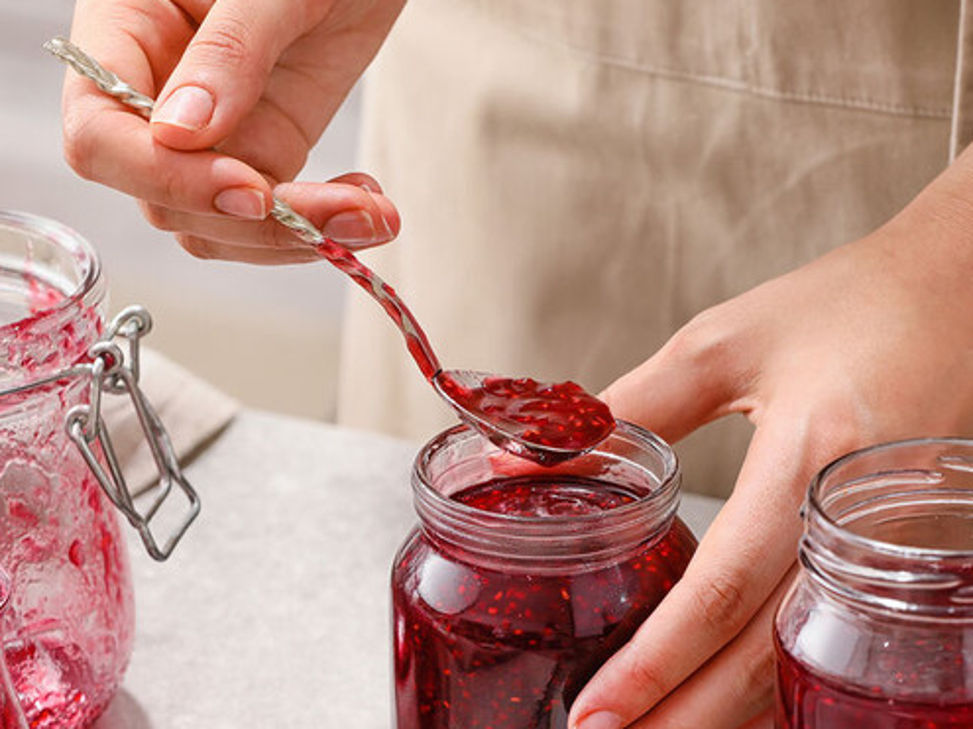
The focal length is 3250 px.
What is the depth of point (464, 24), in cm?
99.3
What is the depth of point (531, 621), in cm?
68.6
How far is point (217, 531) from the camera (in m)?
0.898
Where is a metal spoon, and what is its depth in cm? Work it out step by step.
Position in the image: (462, 390)
Opposite edges: (50, 40), (580, 452)
Size in the image = √((580 − 50)² + (452 − 40)²) = 671 px
Real size ≈ 15.1 cm
Distance from the camera = focal length × real size / size in the image = 3250 × 15.1 / 671 = 73.1 cm
